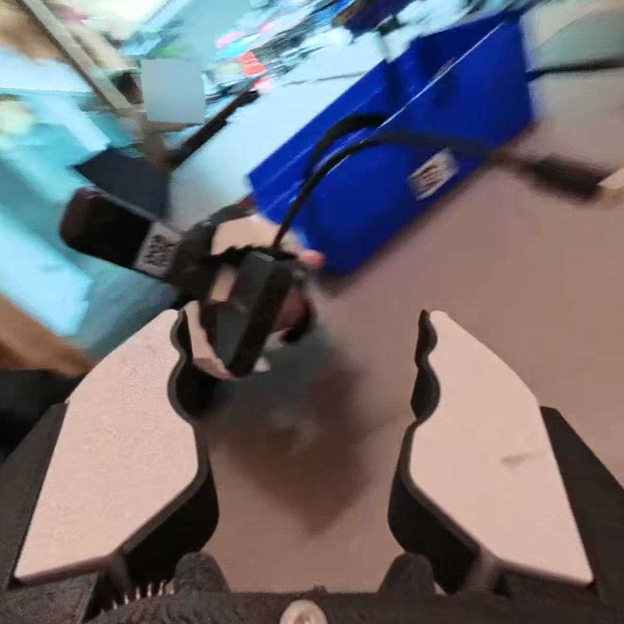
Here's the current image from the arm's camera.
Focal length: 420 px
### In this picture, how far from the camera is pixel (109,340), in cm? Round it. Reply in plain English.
The z-distance from the camera to pixel (109,340) is 337 cm.

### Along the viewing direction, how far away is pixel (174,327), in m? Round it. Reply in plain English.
The camera sees pixel (174,327) at a depth of 0.11 m.

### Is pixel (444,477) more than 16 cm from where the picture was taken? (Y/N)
N

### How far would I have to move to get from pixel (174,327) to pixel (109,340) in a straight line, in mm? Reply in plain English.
The real-world distance between pixel (174,327) and pixel (109,340) is approximately 3658 mm.

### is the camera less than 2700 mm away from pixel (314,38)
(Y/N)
N

